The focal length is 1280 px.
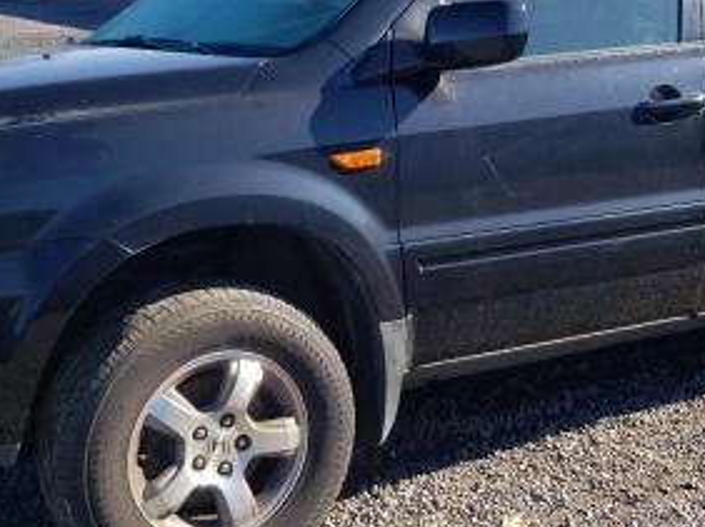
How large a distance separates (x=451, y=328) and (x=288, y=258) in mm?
517

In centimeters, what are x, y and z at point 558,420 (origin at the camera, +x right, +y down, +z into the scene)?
(72, 55, 443)

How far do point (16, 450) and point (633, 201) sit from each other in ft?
6.41

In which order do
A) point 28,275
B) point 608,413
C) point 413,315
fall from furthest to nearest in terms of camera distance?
point 608,413 > point 413,315 > point 28,275

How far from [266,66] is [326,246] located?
0.51m

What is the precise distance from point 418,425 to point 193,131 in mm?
1630

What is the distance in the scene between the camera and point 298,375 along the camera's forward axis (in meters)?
3.37

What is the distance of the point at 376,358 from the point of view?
356 cm

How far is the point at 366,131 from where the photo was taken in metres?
3.44

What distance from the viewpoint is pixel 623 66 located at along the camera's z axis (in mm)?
3886

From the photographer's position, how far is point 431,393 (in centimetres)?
476

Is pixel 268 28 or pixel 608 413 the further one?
pixel 608 413

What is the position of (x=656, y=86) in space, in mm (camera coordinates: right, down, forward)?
(942, -550, 3911)

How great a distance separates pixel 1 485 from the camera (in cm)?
403

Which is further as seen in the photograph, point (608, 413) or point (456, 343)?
point (608, 413)

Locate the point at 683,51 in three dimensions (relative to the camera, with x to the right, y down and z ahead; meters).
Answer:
(1.06, -0.68, 4.02)

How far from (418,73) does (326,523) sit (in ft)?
4.39

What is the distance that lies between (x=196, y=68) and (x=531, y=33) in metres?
1.03

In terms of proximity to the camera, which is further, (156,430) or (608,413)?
(608,413)

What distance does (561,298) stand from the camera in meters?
3.84

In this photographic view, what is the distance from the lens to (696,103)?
3971 millimetres

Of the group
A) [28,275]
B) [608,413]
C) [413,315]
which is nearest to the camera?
[28,275]

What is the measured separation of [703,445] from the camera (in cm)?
418
